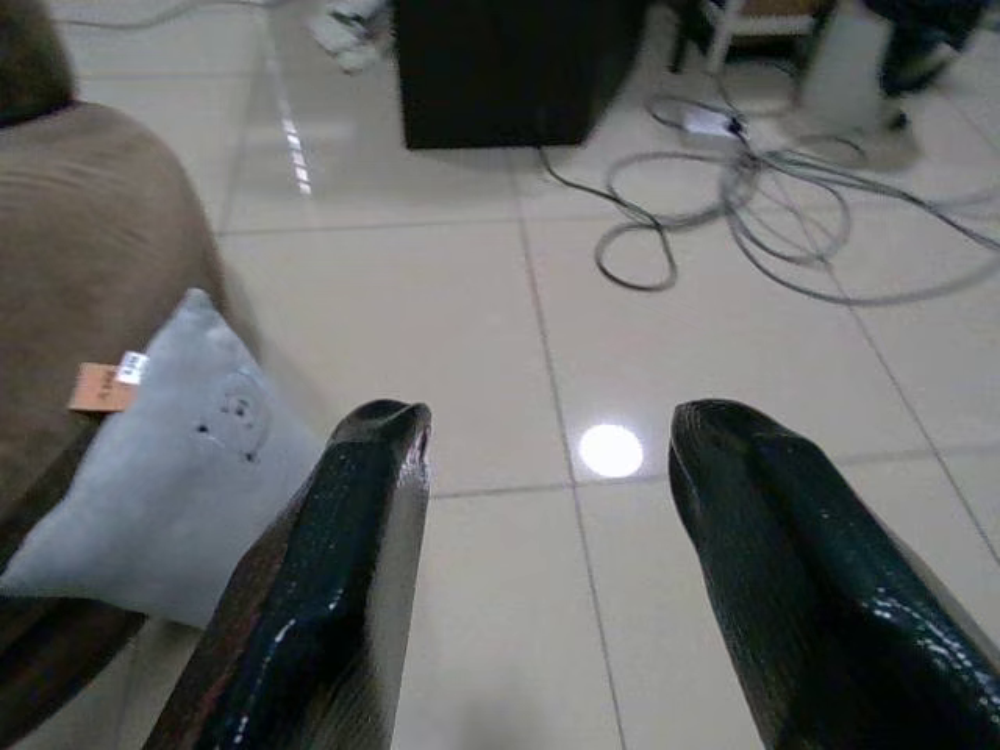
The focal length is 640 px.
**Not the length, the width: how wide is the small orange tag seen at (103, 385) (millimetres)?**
49 mm

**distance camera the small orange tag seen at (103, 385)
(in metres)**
0.544 m

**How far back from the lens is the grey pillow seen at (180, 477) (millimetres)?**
527 mm

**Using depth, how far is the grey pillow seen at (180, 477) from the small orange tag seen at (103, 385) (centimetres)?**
10.7 cm

